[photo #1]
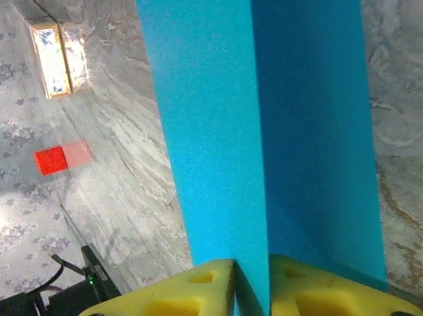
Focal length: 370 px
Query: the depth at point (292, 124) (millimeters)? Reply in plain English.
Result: The picture puts point (292, 124) at a depth of 68 mm.
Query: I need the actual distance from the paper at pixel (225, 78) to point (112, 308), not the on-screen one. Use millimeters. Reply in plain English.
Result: The direct distance between the paper at pixel (225, 78) and point (112, 308) works out to 47 mm.
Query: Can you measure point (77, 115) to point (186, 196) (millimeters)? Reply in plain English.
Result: The Euclidean distance from point (77, 115) to point (186, 196) measures 217 mm.
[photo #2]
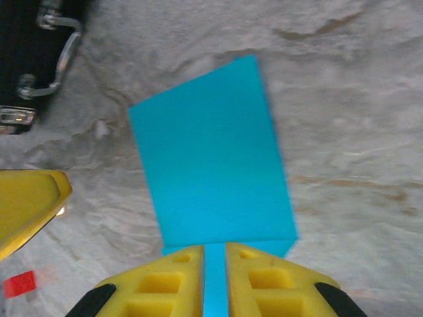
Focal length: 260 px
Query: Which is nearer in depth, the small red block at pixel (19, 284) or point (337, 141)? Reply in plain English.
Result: Checking the small red block at pixel (19, 284) against point (337, 141), the one with less depth is point (337, 141).
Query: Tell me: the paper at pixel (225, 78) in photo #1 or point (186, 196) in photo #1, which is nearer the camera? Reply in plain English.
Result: Out of the paper at pixel (225, 78) in photo #1 and point (186, 196) in photo #1, closest to the camera is the paper at pixel (225, 78) in photo #1.
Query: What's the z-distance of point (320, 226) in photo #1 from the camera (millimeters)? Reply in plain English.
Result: Point (320, 226) in photo #1 appears at a camera distance of 76 mm.
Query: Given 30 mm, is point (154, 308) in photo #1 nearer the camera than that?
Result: no
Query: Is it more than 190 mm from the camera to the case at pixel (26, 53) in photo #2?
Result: yes
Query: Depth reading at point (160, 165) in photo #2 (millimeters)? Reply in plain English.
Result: The camera depth at point (160, 165) in photo #2 is 198 mm.
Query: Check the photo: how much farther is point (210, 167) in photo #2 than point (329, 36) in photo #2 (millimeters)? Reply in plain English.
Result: Taking point (329, 36) in photo #2 as the reference, point (210, 167) in photo #2 is farther away by 49 mm.
